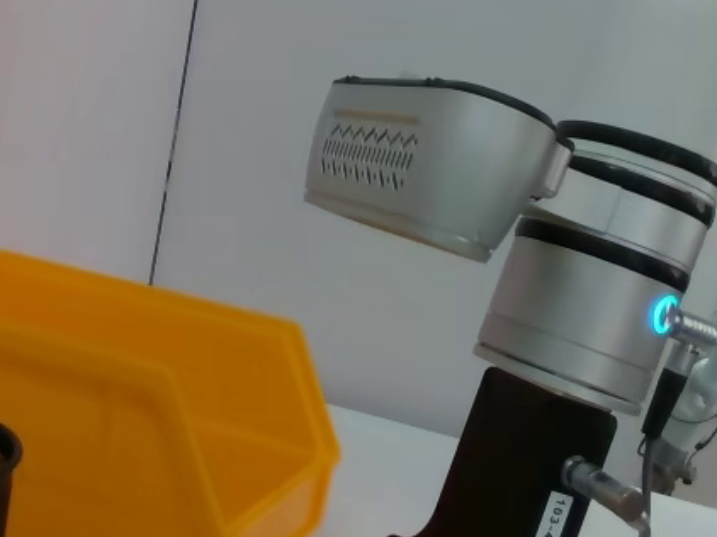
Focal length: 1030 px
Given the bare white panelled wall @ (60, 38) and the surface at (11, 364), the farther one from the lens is the bare white panelled wall @ (60, 38).
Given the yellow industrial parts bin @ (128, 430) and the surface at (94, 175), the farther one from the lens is the surface at (94, 175).
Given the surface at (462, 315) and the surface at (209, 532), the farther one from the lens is the surface at (462, 315).
